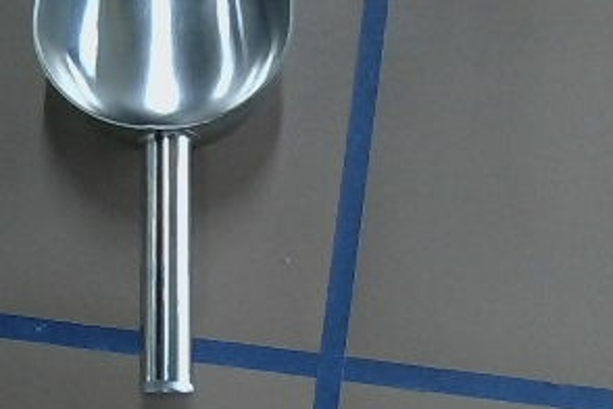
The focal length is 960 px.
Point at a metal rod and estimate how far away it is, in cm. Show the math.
Position in the image: (167, 370)
Edge pixels: (167, 132), (167, 393)
Span in pixels = 393 - 132 = 261 px
True span: about 9.6 cm
Distance = focal length * true span / span in pixels = 960 * 9.6 / 261 = 35.3 cm
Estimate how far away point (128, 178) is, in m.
0.395
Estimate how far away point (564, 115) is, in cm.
39.3
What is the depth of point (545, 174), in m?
0.391
